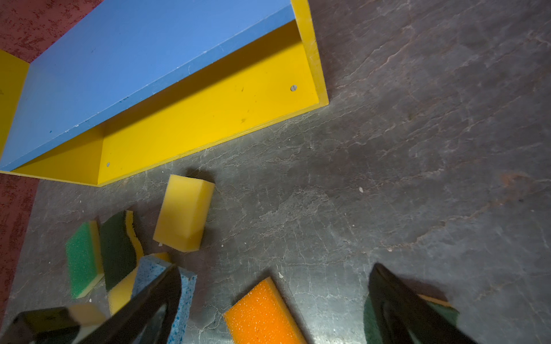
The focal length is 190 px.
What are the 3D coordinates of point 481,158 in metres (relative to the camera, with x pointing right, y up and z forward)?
(0.211, 0.010, 0.194)

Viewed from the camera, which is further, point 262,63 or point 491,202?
point 262,63

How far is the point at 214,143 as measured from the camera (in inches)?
12.81

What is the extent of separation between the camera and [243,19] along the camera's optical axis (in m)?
0.158

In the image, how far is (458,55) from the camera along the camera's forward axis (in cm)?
22.2

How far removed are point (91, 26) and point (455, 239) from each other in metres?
0.527

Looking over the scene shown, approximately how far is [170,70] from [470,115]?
0.310m

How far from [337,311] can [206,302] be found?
176mm

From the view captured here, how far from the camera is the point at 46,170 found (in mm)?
352

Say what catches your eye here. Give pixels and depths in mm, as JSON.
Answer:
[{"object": "floor", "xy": [417, 149], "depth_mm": 217}]

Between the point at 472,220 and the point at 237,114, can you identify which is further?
the point at 237,114

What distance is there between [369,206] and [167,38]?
0.275 metres

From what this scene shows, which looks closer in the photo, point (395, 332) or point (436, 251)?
point (395, 332)

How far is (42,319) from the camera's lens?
0.133m

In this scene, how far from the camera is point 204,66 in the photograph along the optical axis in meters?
0.181

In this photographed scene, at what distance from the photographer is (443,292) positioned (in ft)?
0.598

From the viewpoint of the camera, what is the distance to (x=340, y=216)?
23.2cm

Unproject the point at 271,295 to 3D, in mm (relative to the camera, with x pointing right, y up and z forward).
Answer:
(0, -137, 223)
